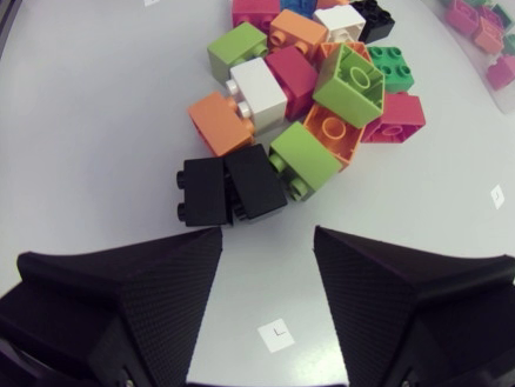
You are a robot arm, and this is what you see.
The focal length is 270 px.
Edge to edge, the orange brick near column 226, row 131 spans 0.8 inches.
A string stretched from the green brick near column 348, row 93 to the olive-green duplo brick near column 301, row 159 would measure 1.5 inches.
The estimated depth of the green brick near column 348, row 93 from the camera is 4.7 inches.
